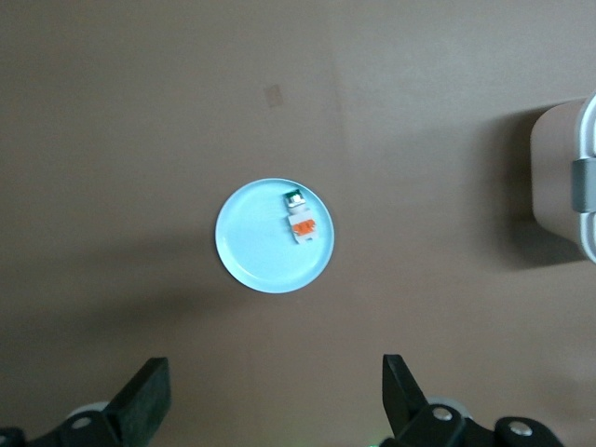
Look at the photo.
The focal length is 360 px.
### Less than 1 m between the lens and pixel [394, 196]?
yes

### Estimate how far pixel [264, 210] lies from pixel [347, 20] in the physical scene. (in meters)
0.306 m

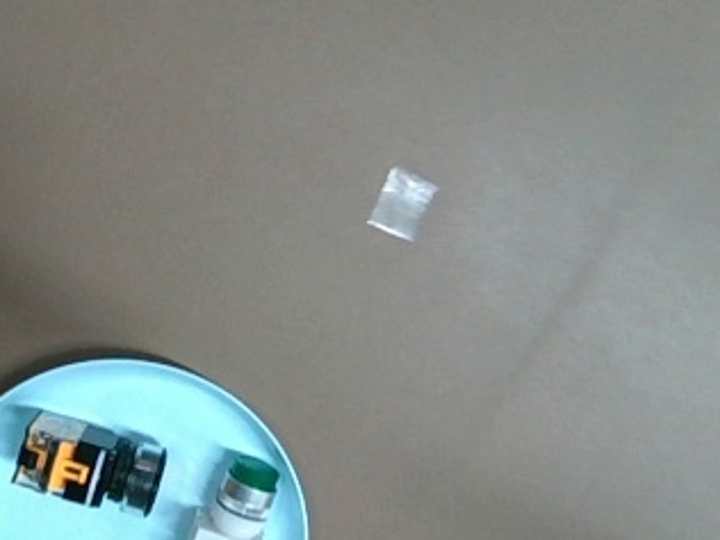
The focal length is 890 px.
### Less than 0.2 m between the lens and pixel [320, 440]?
no

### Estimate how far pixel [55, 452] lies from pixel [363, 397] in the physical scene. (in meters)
0.152 m

